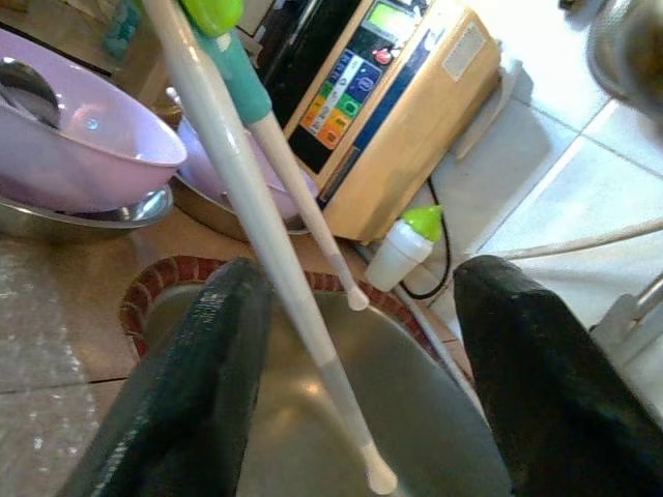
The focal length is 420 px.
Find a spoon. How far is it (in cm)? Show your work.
Pixel: (39, 100)
Endpoints: (20, 109), (39, 75)
Apparent span = sqrt((39 - 20)**2 + (109 - 75)**2) = 39 px
True span ~ 1.7 cm
Depth = focal length * true span / apparent span = 420 * 1.7 / 39 = 18.3 cm
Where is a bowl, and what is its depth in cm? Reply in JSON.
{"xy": [111, 154], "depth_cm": 20.6}
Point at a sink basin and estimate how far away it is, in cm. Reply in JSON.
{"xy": [312, 458], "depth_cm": 42.6}
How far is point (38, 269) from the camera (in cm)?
20.8
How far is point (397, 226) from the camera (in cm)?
46.9
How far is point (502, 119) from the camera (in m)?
0.524
